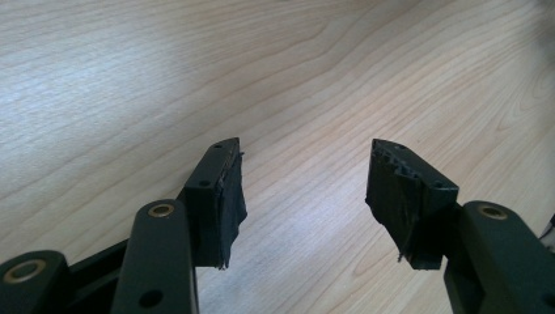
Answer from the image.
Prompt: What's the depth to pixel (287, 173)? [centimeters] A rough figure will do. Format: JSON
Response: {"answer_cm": 14}

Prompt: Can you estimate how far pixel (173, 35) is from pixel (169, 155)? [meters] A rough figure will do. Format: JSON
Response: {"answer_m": 0.05}

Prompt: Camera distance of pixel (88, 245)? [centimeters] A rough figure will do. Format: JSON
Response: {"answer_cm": 10}

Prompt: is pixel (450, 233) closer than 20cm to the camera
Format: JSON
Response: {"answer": true}

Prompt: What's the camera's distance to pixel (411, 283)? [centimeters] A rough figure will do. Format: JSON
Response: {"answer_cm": 18}

